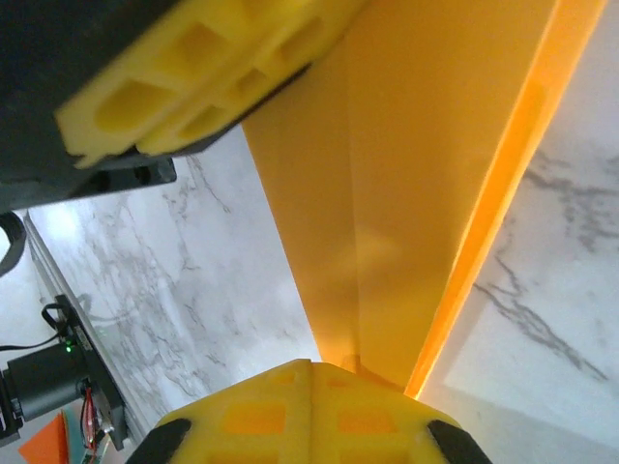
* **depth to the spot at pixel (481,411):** 7.0cm
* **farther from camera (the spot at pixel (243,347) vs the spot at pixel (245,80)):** the spot at pixel (243,347)
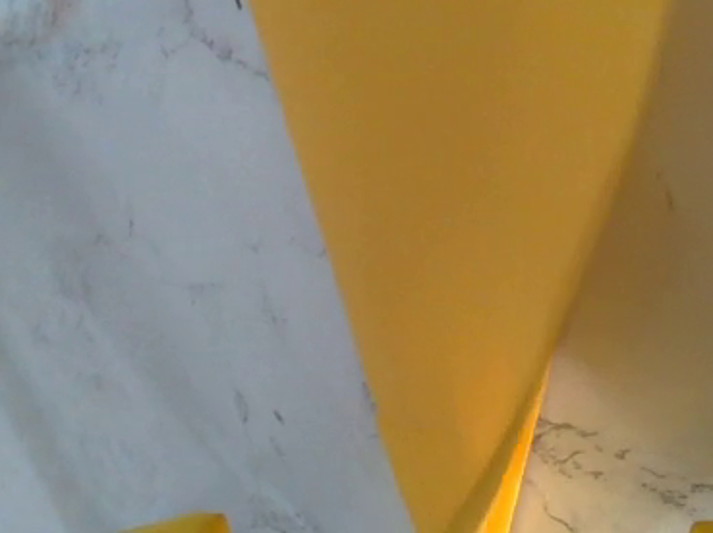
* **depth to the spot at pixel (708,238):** 8.5cm
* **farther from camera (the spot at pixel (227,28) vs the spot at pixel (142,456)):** the spot at pixel (142,456)
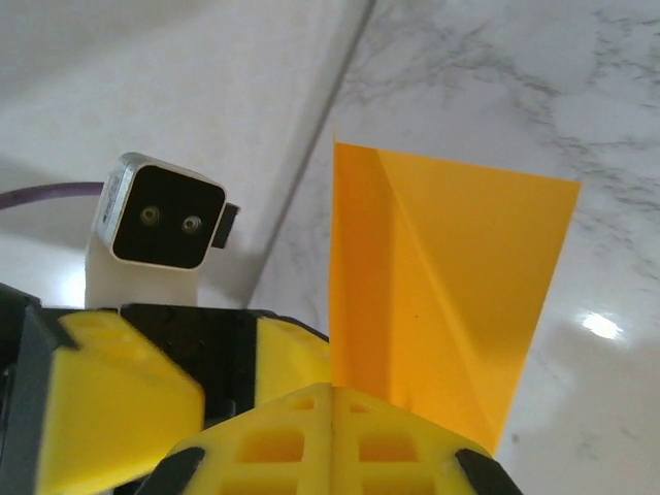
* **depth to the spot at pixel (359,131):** 51.0cm
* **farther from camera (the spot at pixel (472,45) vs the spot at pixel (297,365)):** the spot at pixel (472,45)
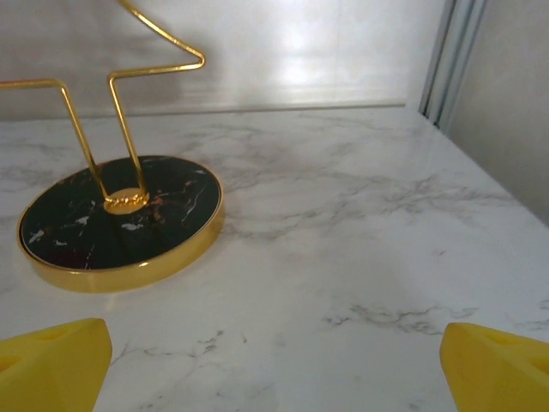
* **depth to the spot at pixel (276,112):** 47.3cm
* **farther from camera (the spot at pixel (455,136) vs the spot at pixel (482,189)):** the spot at pixel (455,136)
